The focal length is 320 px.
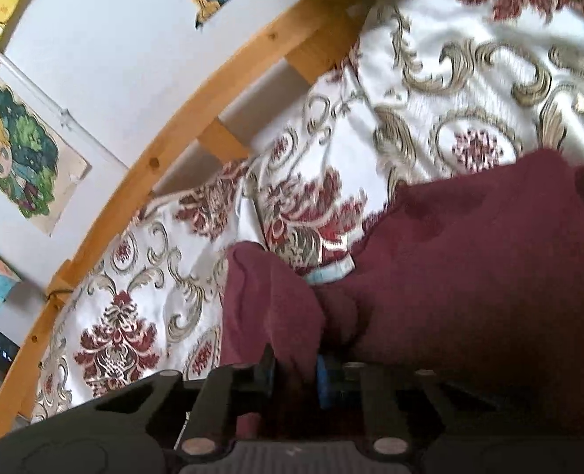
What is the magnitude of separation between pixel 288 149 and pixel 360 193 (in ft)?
0.62

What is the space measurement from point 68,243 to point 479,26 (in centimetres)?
88.2

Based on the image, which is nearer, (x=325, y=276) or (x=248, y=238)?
(x=325, y=276)

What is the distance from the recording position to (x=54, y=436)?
0.05 metres

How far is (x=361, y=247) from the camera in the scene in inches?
9.66

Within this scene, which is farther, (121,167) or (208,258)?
(121,167)

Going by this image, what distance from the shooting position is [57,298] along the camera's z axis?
2.141ft

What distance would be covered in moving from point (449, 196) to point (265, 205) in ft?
0.71

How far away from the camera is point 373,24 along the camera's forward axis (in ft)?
1.11

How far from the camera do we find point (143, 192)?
1.824 feet

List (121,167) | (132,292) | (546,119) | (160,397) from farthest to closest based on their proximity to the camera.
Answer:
1. (121,167)
2. (132,292)
3. (546,119)
4. (160,397)

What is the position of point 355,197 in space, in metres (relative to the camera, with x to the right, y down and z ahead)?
(0.052, -0.033, 0.265)

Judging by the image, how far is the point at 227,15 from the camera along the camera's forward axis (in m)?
0.45

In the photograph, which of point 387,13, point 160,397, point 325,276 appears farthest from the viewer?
point 387,13

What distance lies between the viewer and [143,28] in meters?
0.45

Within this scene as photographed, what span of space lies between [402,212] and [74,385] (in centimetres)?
49.9

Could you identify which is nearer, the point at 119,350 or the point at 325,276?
the point at 325,276

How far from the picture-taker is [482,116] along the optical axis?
20.6 centimetres

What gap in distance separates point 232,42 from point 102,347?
53.7 centimetres

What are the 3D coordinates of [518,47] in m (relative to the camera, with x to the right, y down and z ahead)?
(0.166, -0.149, 0.170)

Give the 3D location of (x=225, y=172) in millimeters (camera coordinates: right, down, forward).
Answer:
(-105, -104, 511)

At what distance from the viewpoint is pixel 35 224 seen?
25.54 inches

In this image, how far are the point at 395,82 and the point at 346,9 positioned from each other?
21.6 cm
